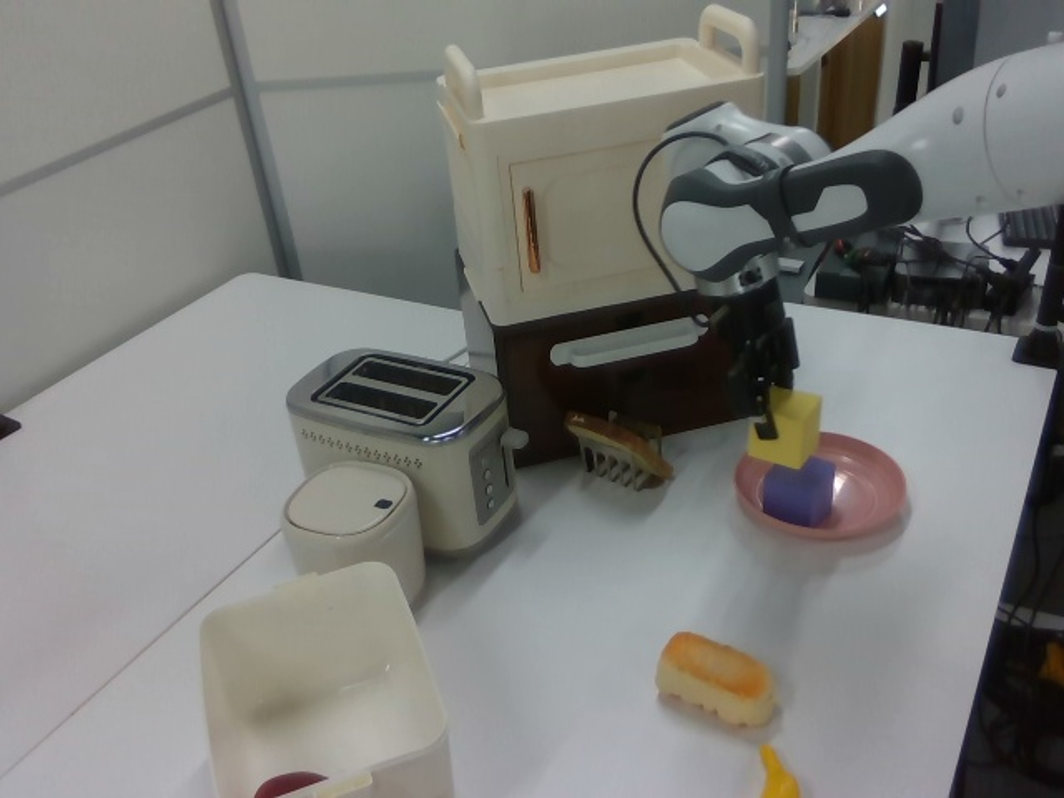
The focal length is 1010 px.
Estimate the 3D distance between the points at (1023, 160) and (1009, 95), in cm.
4.5
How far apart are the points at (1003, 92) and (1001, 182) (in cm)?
6.0
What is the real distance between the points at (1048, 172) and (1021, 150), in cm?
2.2
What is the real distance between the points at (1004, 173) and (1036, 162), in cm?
2.5
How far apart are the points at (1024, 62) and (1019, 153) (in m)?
0.064
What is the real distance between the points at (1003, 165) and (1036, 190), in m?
0.028
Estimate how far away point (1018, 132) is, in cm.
67.7
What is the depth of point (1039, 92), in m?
0.664
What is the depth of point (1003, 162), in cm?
69.4
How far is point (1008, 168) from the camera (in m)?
0.694
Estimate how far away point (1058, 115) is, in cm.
65.4
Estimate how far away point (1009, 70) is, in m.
0.692
